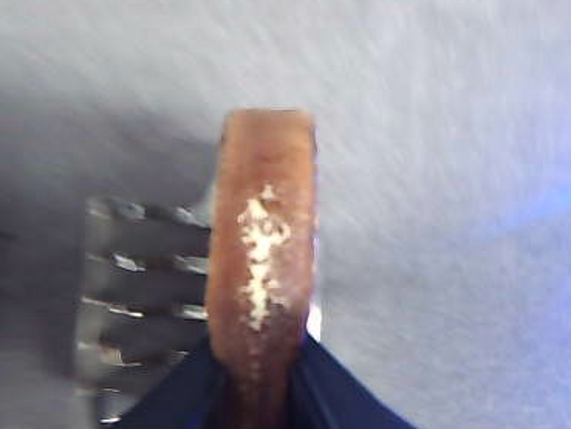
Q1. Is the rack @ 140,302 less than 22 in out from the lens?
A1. yes

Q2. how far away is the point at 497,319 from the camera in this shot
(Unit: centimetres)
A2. About 27.8 cm from the camera.

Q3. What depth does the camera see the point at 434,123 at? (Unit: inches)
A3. Its depth is about 11.1 in.

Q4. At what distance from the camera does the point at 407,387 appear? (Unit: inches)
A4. Somewhere near 11.1 in.

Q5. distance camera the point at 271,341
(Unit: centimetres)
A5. It's roughly 10.9 cm from the lens.

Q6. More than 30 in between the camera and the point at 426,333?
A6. no

